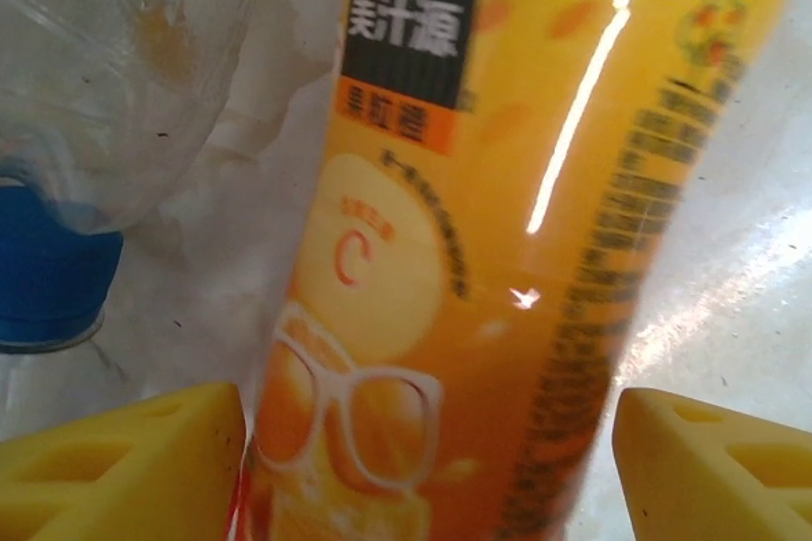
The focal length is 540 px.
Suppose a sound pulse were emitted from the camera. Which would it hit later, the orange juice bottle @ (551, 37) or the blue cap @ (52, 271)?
the blue cap
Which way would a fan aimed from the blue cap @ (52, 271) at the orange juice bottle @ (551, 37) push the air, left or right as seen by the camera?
right
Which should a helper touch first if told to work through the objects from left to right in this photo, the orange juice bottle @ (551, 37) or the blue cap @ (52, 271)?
the blue cap
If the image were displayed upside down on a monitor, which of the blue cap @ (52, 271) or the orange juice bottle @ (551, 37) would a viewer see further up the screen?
the blue cap
